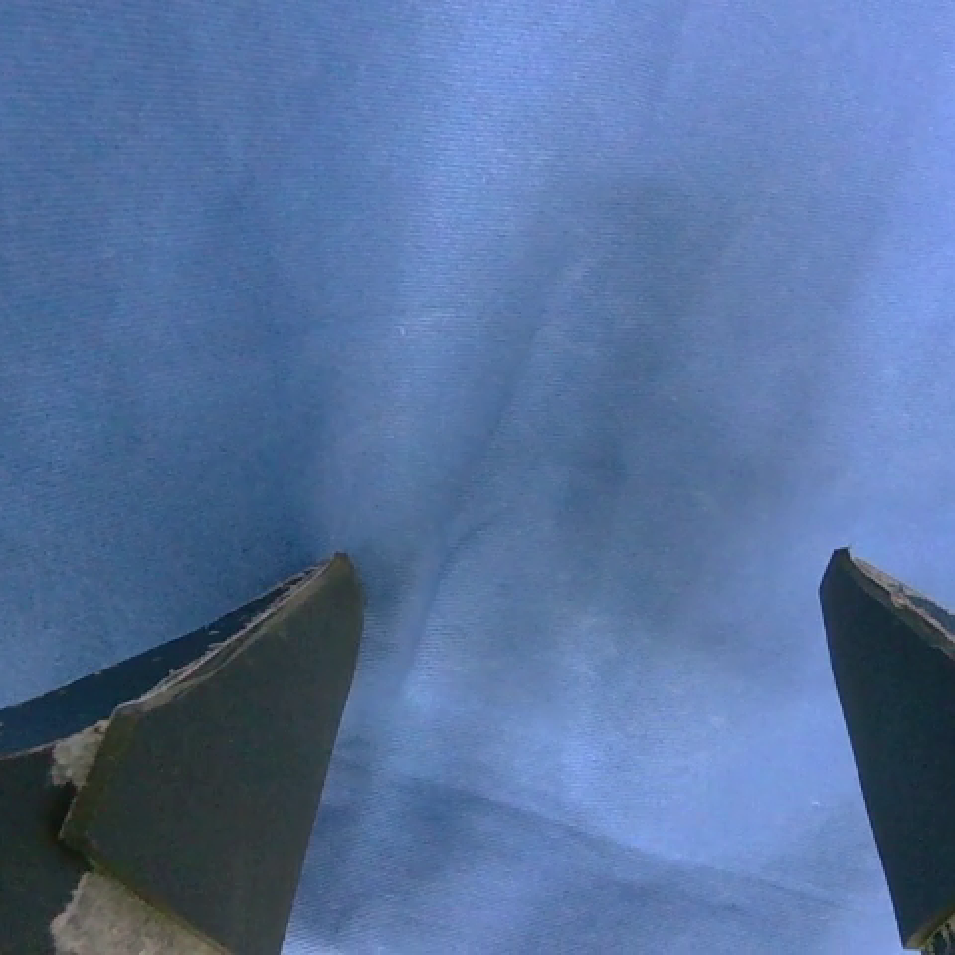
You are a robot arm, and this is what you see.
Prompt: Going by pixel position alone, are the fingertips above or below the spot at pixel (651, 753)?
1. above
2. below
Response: 1. above

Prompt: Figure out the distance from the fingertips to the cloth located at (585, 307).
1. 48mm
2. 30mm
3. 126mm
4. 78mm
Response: 1. 48mm

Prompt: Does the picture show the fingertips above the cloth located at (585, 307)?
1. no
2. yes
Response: 1. no

